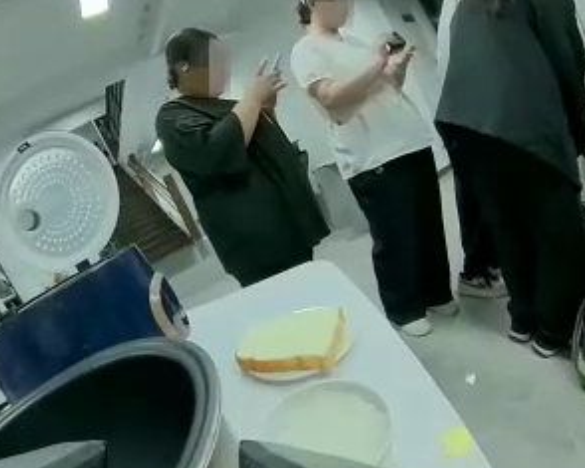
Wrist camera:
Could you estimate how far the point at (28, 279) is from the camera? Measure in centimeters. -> 218.9 cm.
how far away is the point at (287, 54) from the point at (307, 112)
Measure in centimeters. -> 67.2 cm.
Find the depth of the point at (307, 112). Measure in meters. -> 3.545 m.
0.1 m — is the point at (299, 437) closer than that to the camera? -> No.
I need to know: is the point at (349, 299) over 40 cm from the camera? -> Yes.
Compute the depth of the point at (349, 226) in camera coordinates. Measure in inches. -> 128.9 in.
